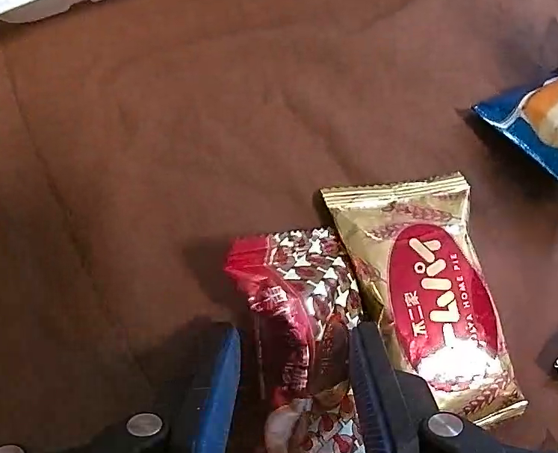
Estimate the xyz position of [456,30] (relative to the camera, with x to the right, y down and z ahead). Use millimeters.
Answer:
(83, -93, 194)

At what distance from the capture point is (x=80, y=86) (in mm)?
146

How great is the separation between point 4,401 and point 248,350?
0.074m

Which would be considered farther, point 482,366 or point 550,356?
point 550,356

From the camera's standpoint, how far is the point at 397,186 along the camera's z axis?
0.148 meters

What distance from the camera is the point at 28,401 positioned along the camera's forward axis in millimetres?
110

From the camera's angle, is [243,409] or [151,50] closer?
[243,409]

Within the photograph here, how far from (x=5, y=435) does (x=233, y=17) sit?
0.166m

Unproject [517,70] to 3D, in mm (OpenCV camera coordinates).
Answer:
(115, -76, 194)

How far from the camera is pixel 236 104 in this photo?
0.508 feet

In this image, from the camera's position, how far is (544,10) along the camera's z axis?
0.224 meters

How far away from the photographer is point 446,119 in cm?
17.1

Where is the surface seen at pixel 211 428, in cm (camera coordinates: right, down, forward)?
(-1.3, 3.7, 7.9)

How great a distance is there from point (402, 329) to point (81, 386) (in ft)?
0.298

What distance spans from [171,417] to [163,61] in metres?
0.124

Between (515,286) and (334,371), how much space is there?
0.082 metres

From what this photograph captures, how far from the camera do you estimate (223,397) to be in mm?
92

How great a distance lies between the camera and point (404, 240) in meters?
0.132

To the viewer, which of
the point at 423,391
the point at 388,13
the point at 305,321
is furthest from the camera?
the point at 388,13

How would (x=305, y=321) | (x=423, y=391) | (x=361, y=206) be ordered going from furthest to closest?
1. (x=361, y=206)
2. (x=305, y=321)
3. (x=423, y=391)

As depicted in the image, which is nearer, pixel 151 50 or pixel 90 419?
pixel 90 419

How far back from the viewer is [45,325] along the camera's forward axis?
0.119 meters

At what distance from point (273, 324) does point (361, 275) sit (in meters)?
0.032
